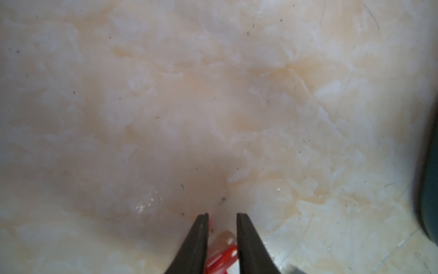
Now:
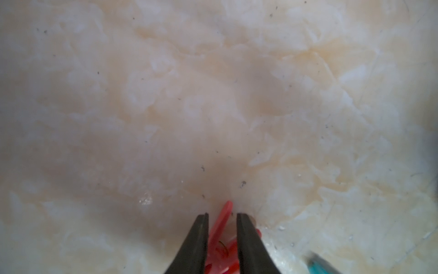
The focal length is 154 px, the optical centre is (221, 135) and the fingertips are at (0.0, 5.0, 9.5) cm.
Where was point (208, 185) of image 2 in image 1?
[188, 203]
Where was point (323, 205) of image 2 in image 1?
[302, 218]
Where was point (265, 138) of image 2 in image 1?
[244, 154]
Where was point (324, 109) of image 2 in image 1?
[301, 124]
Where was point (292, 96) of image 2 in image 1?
[269, 112]
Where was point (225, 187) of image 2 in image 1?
[204, 204]
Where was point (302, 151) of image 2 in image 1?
[281, 165]
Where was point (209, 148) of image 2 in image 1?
[189, 165]
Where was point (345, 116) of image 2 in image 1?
[321, 131]
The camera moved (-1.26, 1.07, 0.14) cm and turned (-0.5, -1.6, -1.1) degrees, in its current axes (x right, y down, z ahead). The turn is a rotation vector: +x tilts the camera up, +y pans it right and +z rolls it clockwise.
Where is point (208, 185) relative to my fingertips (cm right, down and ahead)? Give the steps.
In image 1: (188, 203)
Lens distortion: small
With the camera's turn undone = (188, 203) rotated by (0.5, 1.6, 1.1) degrees = (191, 200)
Disparity in x = 191 - 208 = -17 px
Pixels from centre = 191 - 221 = -30 px
Depth = (focal length * move right - pixels from centre * move ahead) / disparity = (154 * (-1.26) - (-30) * 0.14) / (-17) = (-194.04 - (-4.2)) / (-17) = -189.84 / (-17) = 11.2 cm
Right of the camera: about -0.9 cm
Down from the camera: about 3.4 cm
From the fingertips = (right, down, depth) - fingertips = (-0.9, 3.4, 11.2) - (0.0, 5.0, 9.5) = (-0.9, -1.6, 1.7) cm
Would closing now pinch that exact spot? no
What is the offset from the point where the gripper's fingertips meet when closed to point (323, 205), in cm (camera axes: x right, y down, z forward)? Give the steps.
In image 1: (302, 218)
Lens distortion: small
With the camera's turn undone = (302, 218) rotated by (0.5, 1.6, 1.1) degrees = (306, 219)
Disparity in x = 306 - 323 = -17 px
Pixels from centre = 306 - 221 = 85 px
Depth = (focal length * move right - pixels from centre * move ahead) / disparity = (154 * (-1.26) - 85 * 0.14) / (-17) = (-194.04 - 11.9) / (-17) = -205.94 / (-17) = 12.1 cm
Right of the camera: about 8.1 cm
Down from the camera: about 5.1 cm
From the fingertips = (right, down, depth) - fingertips = (8.1, 5.1, 12.1) - (0.0, 5.0, 9.5) = (8.1, 0.1, 2.6) cm
Would closing now pinch that exact spot? no
